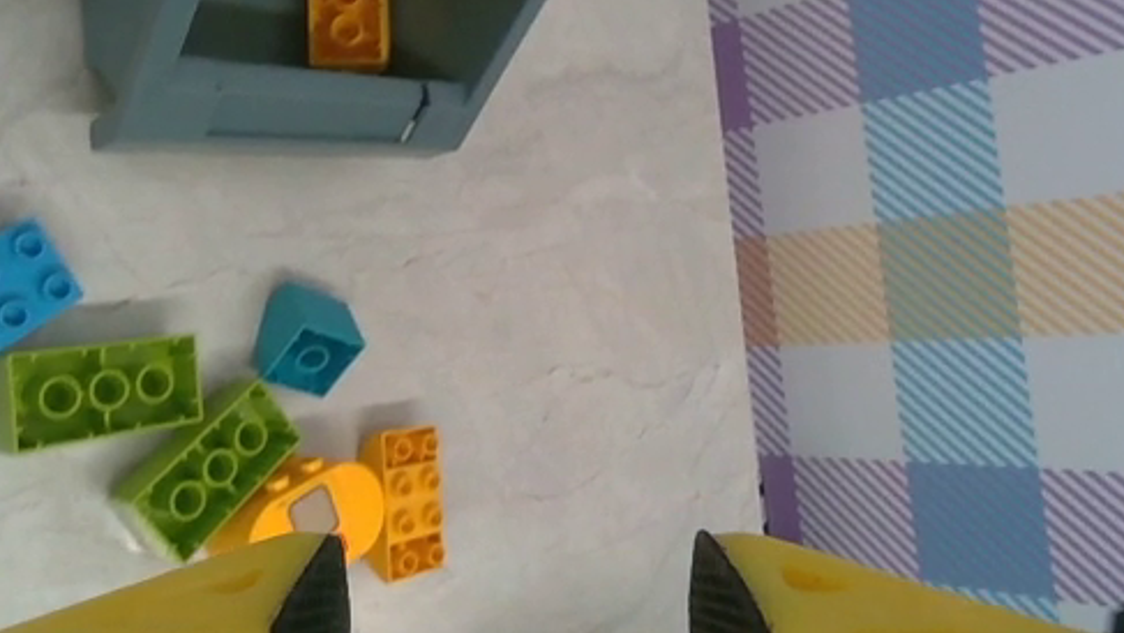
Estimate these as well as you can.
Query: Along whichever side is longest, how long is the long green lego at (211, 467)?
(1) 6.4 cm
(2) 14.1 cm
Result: (1) 6.4 cm
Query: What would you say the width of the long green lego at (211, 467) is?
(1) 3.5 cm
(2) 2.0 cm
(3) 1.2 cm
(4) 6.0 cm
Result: (1) 3.5 cm
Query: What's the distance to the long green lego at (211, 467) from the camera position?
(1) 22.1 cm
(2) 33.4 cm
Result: (2) 33.4 cm
